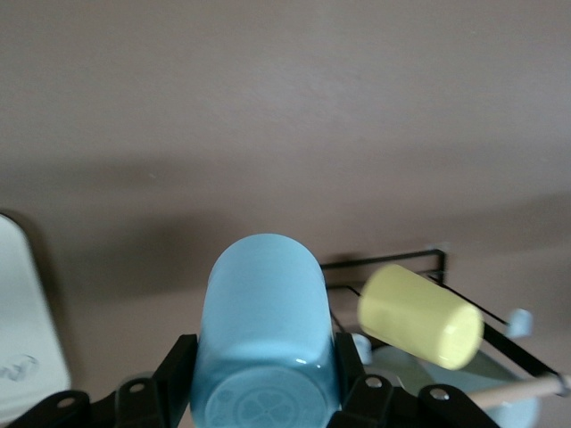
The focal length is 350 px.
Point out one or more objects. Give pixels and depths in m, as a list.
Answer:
- blue cup [263,325]: 0.125 m
- yellow cup [419,314]: 0.284 m

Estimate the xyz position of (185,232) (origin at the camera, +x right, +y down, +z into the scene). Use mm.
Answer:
(-110, 15, 369)

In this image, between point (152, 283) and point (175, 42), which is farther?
point (152, 283)

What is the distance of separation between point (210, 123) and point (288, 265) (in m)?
0.235

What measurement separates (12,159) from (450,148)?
18.27 inches

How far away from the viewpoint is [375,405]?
10.0 cm

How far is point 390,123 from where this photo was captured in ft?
1.293

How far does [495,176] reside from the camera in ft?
1.463

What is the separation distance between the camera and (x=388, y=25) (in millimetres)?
367

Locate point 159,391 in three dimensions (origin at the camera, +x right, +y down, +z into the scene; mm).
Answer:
(-44, 59, 116)

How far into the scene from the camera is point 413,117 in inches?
15.72

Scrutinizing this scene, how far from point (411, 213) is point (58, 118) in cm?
39.2

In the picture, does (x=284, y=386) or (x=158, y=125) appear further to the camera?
(x=158, y=125)

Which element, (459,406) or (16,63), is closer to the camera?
(459,406)

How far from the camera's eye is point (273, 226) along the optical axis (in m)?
0.390

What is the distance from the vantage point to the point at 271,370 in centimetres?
11.5

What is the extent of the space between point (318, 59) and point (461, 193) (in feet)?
0.808

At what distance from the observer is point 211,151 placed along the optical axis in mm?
355
